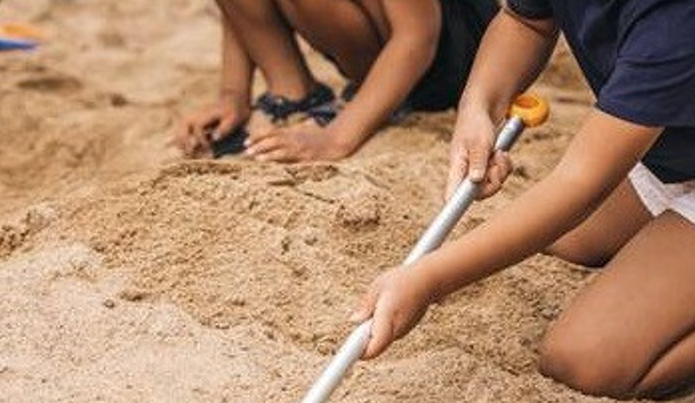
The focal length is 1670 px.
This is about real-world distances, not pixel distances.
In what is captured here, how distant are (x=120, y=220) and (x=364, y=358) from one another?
3.10 feet

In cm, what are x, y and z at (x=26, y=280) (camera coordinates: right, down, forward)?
(-59, 14, 308)

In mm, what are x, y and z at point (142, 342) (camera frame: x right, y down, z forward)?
(-353, 243, 2887)

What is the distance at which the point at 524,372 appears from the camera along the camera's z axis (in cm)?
287

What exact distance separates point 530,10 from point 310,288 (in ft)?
2.10

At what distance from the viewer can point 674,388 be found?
2.88m

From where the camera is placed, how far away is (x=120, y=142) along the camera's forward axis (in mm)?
3954

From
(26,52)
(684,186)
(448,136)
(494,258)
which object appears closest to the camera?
(494,258)

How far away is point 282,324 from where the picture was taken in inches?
116

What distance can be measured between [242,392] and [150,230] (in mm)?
580

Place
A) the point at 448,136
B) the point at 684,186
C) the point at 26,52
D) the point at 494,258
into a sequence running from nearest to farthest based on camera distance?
the point at 494,258
the point at 684,186
the point at 448,136
the point at 26,52

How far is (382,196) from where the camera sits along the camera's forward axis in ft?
10.9

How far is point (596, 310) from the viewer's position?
9.34 feet

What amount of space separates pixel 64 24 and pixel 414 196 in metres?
1.98

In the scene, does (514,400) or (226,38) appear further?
(226,38)

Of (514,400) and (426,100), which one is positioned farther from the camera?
(426,100)

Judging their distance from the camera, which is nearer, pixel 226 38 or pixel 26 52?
pixel 226 38

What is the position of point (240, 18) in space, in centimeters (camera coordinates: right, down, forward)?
(-25, -42, 388)

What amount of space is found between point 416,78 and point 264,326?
0.89 metres

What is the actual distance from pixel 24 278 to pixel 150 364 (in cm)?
40

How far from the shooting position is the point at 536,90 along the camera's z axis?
4236mm

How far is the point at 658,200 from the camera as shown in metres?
3.11

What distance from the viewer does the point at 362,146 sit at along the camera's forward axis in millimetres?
3642
